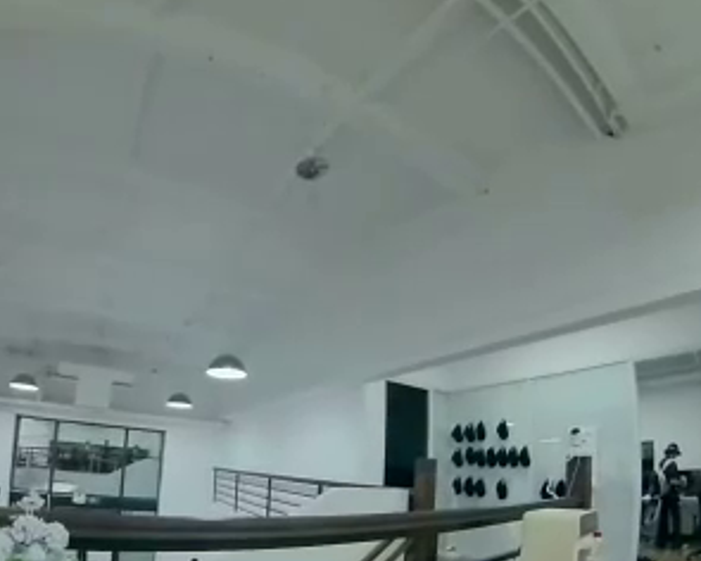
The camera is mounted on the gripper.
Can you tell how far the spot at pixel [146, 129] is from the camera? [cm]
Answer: 250.2 cm
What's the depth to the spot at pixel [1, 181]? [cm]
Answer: 235.3 cm
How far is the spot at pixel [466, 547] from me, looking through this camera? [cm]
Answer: 375.8 cm
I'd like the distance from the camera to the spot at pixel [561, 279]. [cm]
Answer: 263.4 cm
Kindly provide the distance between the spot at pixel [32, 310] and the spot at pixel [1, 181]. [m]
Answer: 2.458 m
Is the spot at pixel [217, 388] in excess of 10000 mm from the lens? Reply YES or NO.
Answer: NO
